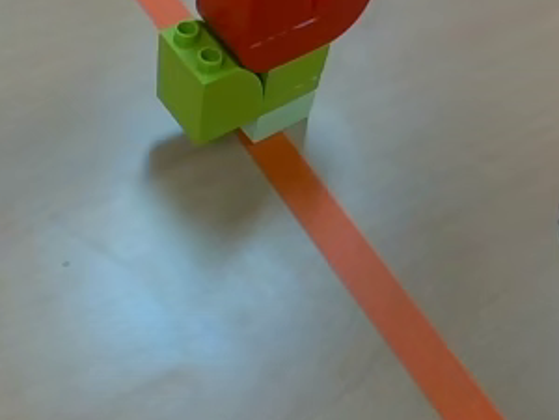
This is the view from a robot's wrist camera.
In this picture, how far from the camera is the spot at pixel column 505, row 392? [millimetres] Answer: approximately 280 mm
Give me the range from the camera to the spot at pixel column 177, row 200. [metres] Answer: approximately 0.300 m
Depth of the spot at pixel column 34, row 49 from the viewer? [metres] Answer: approximately 0.330 m
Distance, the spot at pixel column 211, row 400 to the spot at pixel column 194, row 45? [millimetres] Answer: approximately 128 mm
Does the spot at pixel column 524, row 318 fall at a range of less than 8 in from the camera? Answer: nope
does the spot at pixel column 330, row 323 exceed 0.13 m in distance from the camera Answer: yep
